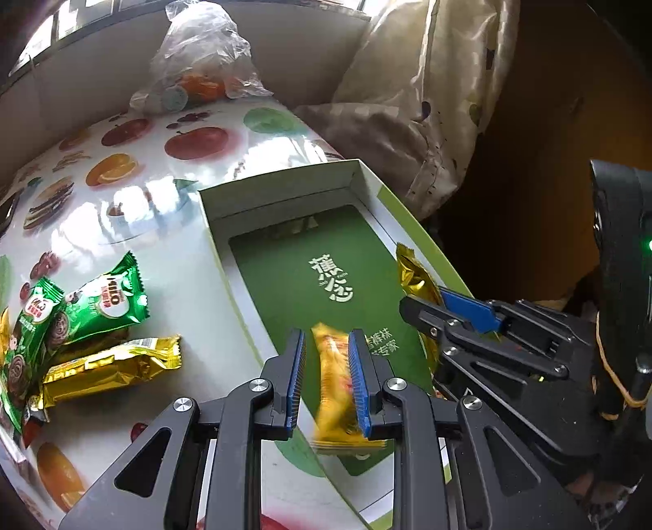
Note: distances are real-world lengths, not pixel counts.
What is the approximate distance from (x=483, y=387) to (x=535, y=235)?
0.776m

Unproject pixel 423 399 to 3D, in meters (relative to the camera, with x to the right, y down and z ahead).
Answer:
(0.031, 0.040, 0.068)

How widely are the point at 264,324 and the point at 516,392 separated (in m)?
0.141

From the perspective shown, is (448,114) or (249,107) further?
(448,114)

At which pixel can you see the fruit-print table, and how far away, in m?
(135,196), 0.184 m

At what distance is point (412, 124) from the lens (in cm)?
45.9

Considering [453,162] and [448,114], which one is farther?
[453,162]

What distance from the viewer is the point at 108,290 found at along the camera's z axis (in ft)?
0.405

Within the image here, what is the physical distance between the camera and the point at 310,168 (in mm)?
195

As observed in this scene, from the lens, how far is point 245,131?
27.2 cm

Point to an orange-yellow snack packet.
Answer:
(336,391)

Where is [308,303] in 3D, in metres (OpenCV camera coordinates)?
(-0.011, 0.019, 0.168)

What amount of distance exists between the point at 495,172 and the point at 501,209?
13.3cm

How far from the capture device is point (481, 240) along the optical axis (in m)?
0.738

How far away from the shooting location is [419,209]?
0.509 metres

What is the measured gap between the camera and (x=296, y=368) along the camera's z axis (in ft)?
0.288

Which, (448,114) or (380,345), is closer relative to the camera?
(380,345)

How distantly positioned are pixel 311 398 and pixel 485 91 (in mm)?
614

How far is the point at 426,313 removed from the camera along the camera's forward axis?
136mm
